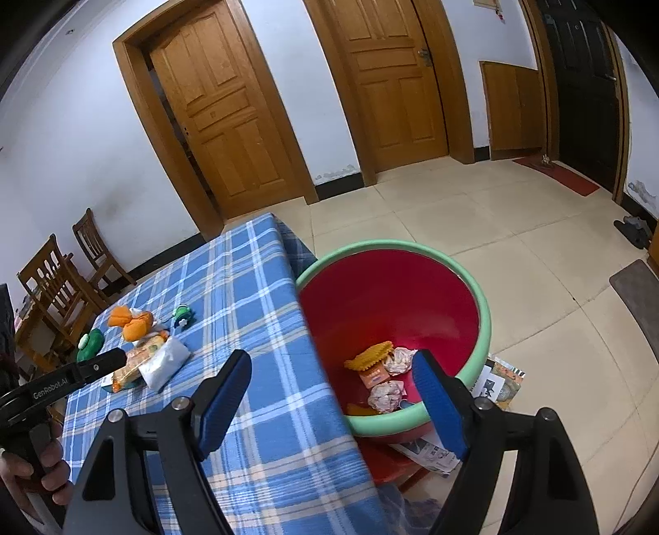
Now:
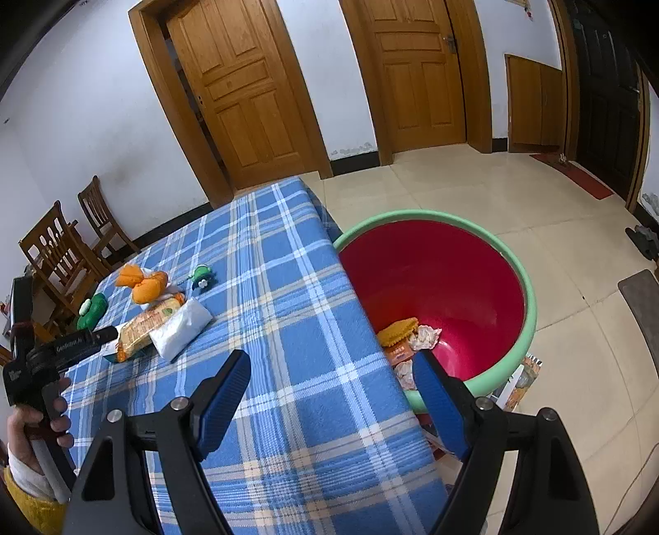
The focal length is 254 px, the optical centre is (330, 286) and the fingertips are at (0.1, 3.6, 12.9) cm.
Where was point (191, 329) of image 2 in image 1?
[172, 363]
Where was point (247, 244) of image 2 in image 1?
[221, 284]
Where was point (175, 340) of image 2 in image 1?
[160, 374]
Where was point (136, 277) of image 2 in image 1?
[125, 317]
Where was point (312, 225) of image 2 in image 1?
[277, 263]
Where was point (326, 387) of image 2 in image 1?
[277, 413]
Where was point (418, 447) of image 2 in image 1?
[353, 467]
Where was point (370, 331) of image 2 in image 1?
[317, 364]
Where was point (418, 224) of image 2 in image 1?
[378, 254]
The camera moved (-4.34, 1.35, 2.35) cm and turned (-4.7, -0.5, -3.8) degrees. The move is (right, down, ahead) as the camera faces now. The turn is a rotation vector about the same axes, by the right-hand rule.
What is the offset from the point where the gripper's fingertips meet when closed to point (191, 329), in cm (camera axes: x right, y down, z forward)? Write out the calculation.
Match in image 1: (172, 363)
Lens distortion: too large to triangulate
Depth by eye ≈ 21.8 cm
Right of the camera ≈ -13.6 cm
Down from the camera ≈ 4.2 cm
From the fingertips = (right, down, depth) - fingertips = (-13.6, 4.2, 21.8) - (0.1, 3.6, 12.9) = (-13.7, 0.6, 8.9) cm
Is that point where the fingertips would close? no
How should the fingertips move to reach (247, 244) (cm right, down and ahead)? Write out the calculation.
Match in image 1: (221, 284)
Lens distortion: too large to triangulate
Depth by eye ≈ 31.7 cm
Right of the camera ≈ -10.9 cm
Down from the camera ≈ -5.4 cm
From the fingertips = (right, down, depth) - fingertips = (-10.9, -5.4, 31.7) - (0.1, 3.6, 12.9) = (-11.0, -9.0, 18.8) cm
Is that point where the fingertips would close? no
